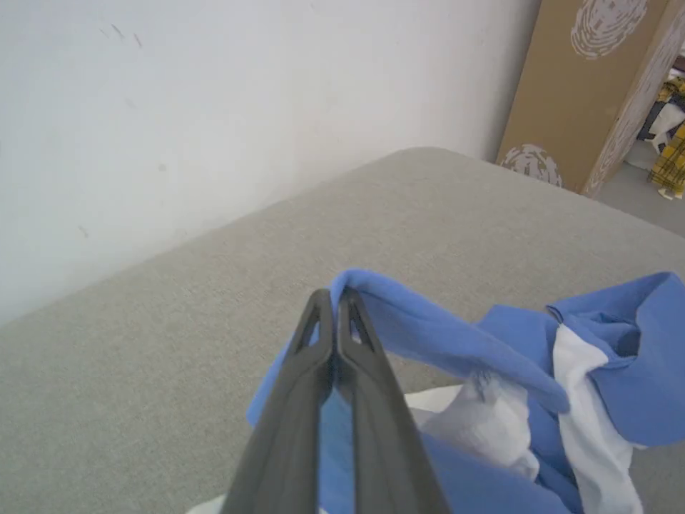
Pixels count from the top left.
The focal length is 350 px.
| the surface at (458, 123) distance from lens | 35.5 inches |
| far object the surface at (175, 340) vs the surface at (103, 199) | The surface at (103, 199) |
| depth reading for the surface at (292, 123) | 22.6 inches |
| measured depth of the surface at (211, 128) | 19.5 inches |
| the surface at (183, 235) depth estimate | 21.9 inches |
